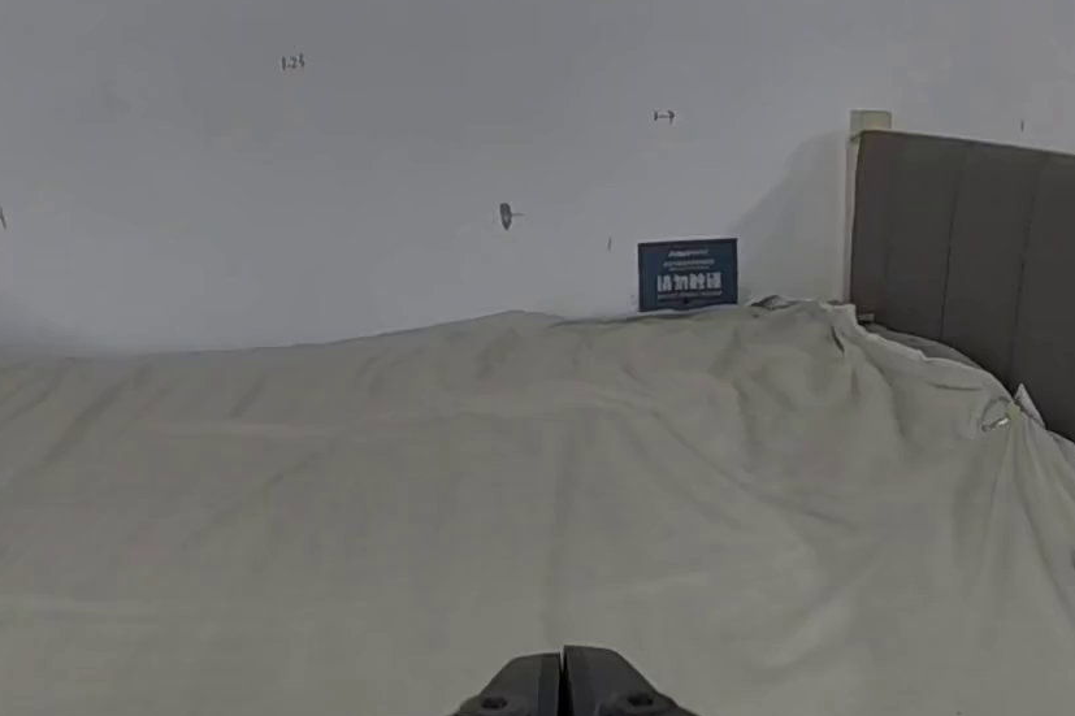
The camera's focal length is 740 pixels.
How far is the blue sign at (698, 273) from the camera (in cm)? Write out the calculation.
True size ~ 17.5 cm
Endpoints: (638, 277), (737, 272)
Size in the image = sqrt((737 - 638)**2 + (277 - 272)**2) = 99 px
Depth = focal length * true size / size in the image = 740 * 17.5 / 99 = 130.8 cm
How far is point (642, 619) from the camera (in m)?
0.492
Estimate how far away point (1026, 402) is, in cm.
69.5
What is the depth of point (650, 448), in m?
0.723
